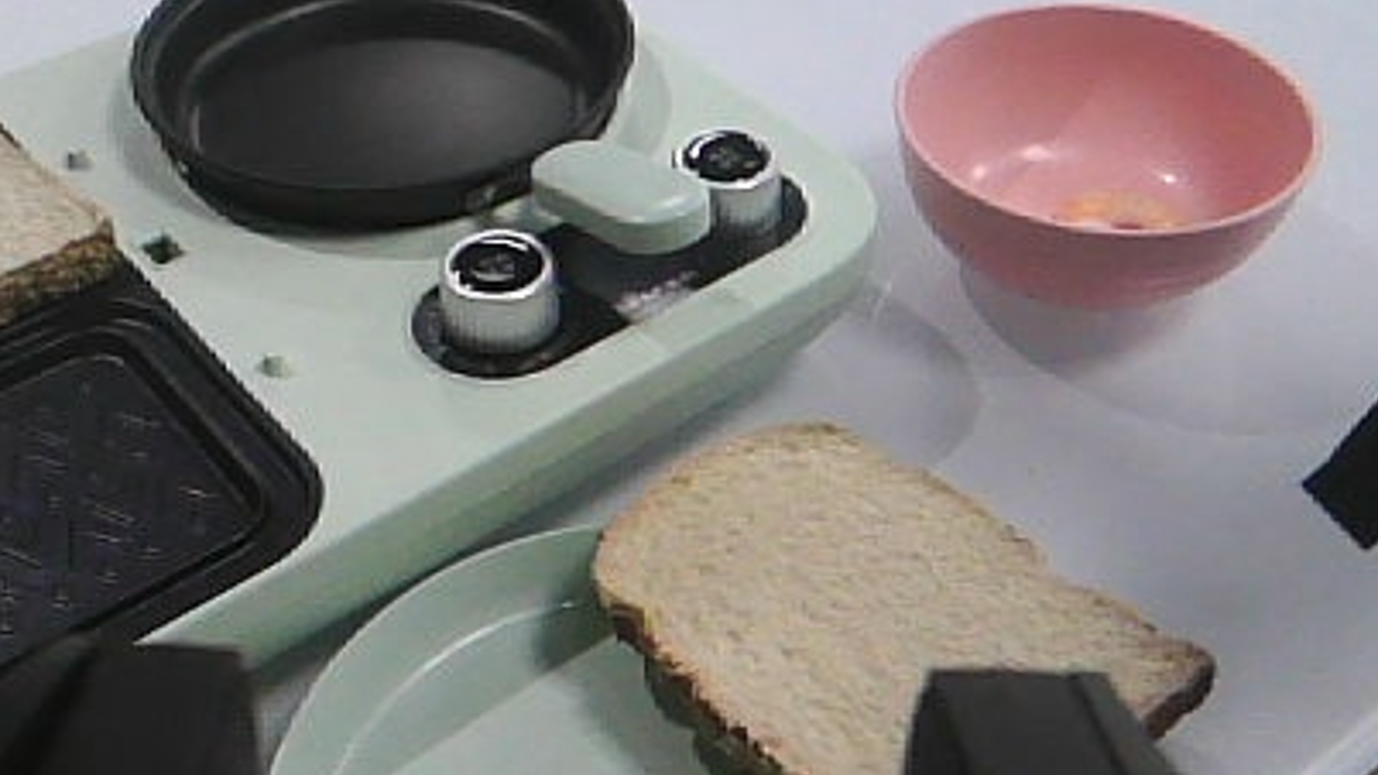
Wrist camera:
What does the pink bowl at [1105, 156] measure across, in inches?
The pink bowl at [1105, 156]: about 5.1 inches.
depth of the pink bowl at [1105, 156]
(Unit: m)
I'd say 0.607 meters.
